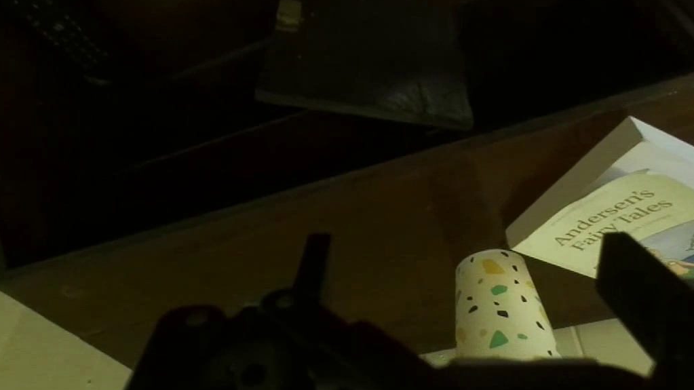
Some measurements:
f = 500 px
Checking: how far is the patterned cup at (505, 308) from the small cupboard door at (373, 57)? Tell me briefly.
The distance is about 21.0 centimetres.
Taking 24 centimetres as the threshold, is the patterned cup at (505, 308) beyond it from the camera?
Yes
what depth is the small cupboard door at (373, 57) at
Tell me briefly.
That's 37.6 centimetres.
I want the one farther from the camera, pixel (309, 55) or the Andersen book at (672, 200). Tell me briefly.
Pixel (309, 55) sits farther back.
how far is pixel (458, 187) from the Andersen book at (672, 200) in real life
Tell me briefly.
Approximately 13.6 centimetres.
